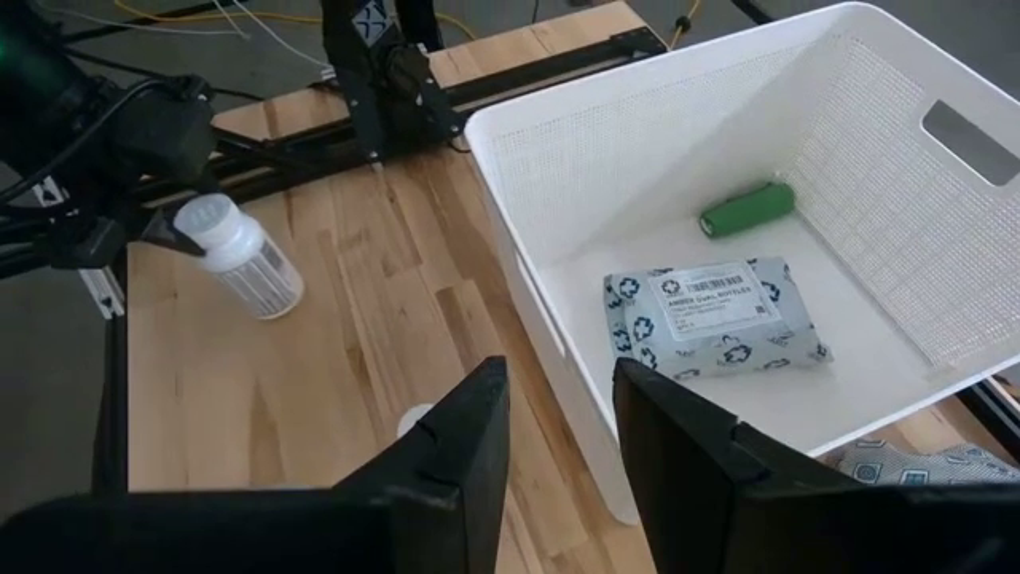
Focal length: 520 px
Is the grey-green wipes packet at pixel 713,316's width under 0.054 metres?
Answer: No
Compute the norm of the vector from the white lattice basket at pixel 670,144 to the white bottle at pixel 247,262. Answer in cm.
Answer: Just about 41 centimetres.
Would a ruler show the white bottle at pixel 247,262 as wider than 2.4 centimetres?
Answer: Yes
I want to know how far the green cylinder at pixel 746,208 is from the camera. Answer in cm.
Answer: About 56 centimetres from the camera.
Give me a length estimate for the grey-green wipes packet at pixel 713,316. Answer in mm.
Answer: I'd say 177 millimetres.
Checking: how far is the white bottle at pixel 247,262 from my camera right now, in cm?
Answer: Its depth is about 48 centimetres.
